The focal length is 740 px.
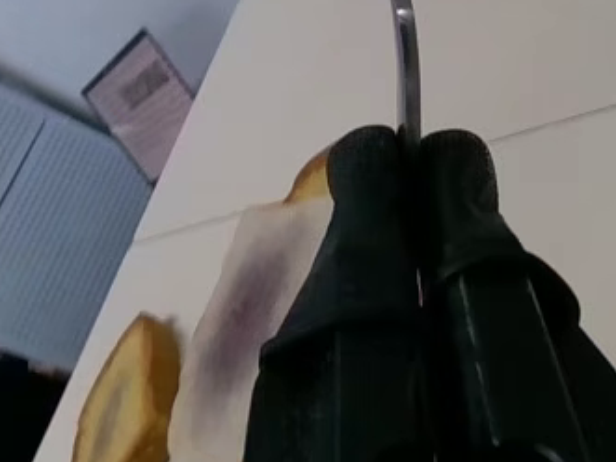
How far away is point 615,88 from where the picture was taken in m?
0.247

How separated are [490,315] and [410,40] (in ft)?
0.160

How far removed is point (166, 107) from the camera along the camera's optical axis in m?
1.089

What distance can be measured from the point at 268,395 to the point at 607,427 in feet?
0.094

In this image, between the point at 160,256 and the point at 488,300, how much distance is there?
566 mm

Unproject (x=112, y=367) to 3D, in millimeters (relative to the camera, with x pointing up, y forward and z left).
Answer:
(-93, 520, 134)

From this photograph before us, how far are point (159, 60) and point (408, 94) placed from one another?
38.24 inches

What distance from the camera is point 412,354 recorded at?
0.063m

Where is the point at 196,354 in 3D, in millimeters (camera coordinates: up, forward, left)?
(-60, 373, 55)

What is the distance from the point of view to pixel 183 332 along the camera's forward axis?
19.47 inches

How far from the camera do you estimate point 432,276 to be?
0.075 m

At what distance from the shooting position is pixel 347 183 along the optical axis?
0.290 feet

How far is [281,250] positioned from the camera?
0.345 metres

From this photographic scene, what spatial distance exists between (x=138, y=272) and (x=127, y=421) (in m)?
0.223

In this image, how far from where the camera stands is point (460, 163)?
0.090 m

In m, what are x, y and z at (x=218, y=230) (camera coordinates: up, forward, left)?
(0.002, 0.525, 0.063)

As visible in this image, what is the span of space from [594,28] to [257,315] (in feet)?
0.612

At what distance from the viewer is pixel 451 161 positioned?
0.295ft
